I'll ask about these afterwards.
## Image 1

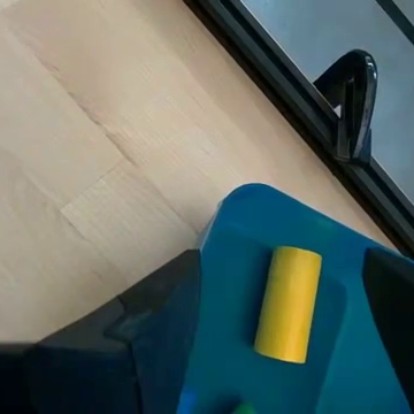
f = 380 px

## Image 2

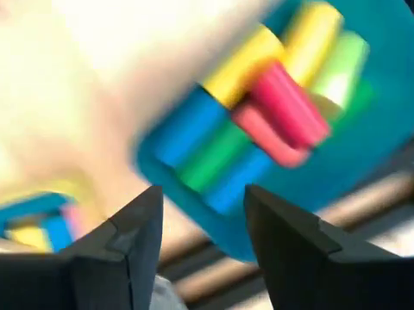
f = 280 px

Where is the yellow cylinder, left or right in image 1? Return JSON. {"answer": "right"}
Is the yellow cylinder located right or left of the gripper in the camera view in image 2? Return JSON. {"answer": "right"}
